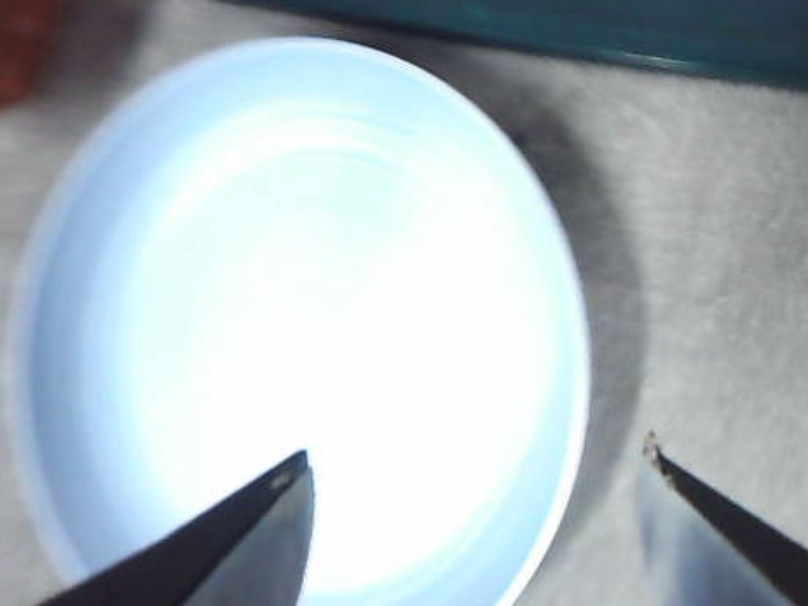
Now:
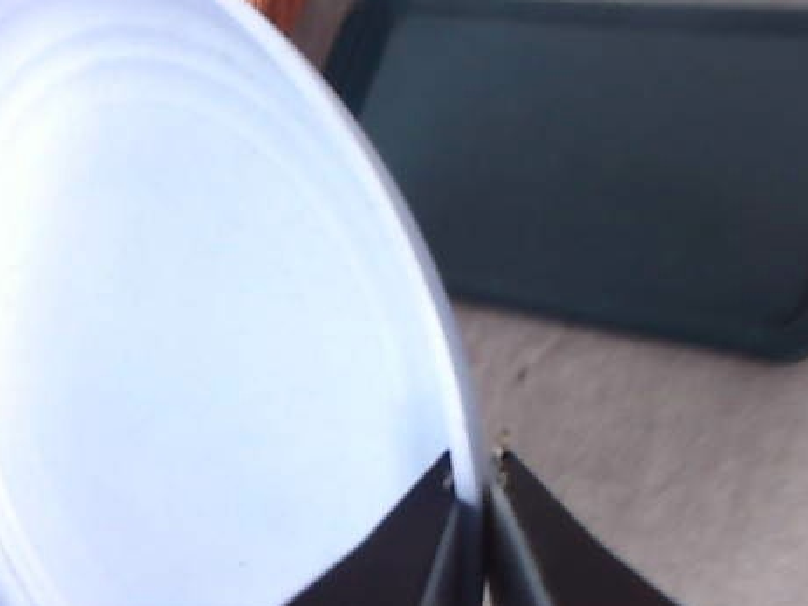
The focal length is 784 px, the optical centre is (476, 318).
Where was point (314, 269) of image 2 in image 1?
out of view
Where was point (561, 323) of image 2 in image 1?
[574, 61]
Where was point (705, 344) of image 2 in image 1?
[791, 81]
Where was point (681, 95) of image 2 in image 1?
out of view
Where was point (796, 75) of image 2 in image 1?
out of view
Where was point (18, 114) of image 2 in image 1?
out of view
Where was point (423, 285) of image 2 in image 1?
moved
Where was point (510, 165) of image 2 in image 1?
out of view
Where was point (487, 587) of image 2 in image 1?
on the gripper
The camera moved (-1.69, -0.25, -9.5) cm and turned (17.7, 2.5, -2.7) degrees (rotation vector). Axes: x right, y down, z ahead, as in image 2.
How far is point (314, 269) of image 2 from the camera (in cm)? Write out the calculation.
Match in image 1: out of view, so can't triangulate
Depth ≈ 16.4 cm
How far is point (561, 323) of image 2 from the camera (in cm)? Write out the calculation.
Match in image 1: (574, 61)
Lens distortion: small
With the camera's turn undone = (574, 61) rotated by (-17.7, -2.5, 2.7) degrees = (541, 316)
Shift in x = 541 - 561 = -20 px
Pixels from centre = 541 - 476 = 65 px
Depth = (focal length · move right - pixels from centre · move ahead) / shift = (784 · (-1.69) - 65 · (-9.5)) / (-20) = (-1324.96 - (-617.5)) / (-20) = -707.46 / (-20) = 35.4 cm
